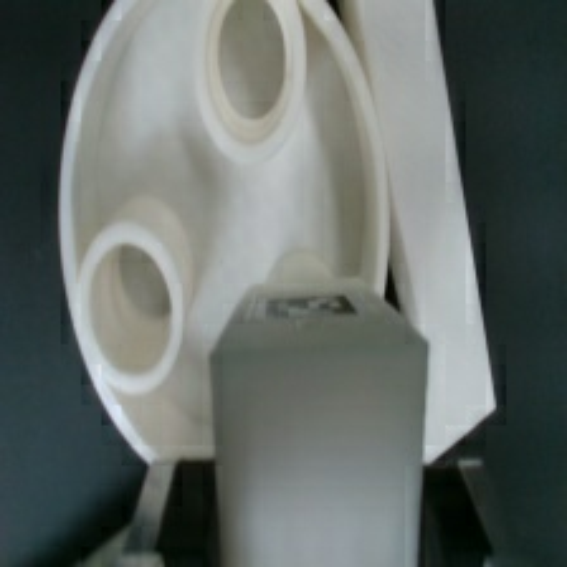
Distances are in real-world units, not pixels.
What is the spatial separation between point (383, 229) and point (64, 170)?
0.099 meters

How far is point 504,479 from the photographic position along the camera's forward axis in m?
0.184

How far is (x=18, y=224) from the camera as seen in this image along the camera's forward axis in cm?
14.9

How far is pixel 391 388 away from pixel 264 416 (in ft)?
0.076

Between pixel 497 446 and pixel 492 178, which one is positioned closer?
pixel 492 178

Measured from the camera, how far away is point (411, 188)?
0.125 meters

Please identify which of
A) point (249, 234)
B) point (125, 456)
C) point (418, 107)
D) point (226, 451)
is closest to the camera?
point (226, 451)

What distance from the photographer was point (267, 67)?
136mm

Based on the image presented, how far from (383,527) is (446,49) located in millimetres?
110

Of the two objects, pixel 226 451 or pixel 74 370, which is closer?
pixel 226 451

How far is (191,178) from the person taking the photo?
143mm

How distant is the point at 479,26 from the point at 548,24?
0.087 feet

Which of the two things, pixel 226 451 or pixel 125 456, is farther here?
pixel 125 456

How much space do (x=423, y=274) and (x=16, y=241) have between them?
147 millimetres

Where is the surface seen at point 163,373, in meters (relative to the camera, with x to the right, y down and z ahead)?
(-0.042, 0.018, 0.136)

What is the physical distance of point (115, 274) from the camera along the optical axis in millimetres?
144

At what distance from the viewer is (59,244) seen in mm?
151

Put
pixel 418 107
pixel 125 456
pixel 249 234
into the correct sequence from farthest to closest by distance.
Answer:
pixel 125 456 → pixel 249 234 → pixel 418 107

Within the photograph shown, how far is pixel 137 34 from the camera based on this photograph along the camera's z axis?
0.130 meters

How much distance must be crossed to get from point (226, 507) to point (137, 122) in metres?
0.092

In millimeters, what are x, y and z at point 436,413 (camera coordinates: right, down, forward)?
(52, 27, 141)

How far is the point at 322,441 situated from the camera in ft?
0.240

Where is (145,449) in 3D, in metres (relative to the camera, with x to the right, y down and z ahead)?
(-0.047, 0.032, 0.134)
